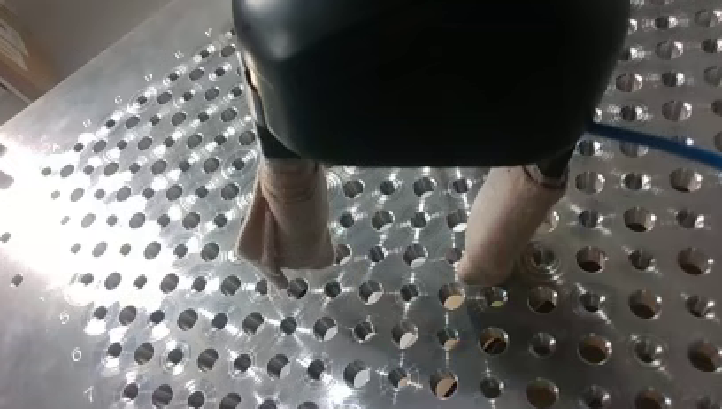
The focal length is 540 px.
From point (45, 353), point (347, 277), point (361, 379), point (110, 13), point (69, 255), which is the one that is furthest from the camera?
point (110, 13)

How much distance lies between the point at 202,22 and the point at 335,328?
0.198 m

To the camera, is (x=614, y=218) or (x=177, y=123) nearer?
(x=614, y=218)

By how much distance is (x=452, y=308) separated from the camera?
17.1 centimetres

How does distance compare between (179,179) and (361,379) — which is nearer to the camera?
(361,379)

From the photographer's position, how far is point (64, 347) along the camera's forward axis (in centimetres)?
21.1

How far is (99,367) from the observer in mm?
201

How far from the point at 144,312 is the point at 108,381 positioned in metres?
0.027

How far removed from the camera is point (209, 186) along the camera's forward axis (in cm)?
23.2

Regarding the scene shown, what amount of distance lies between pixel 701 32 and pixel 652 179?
6.6cm

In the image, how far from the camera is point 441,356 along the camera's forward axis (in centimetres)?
16.4

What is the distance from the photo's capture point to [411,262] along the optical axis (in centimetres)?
18.6

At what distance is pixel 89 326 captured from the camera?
21.3 cm

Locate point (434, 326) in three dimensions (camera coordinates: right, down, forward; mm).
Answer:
(23, 39, 170)

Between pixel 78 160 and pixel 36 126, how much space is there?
0.049 metres

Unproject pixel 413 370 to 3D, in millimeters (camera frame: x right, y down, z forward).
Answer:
(16, 51, 164)

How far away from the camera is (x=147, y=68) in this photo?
0.290 meters
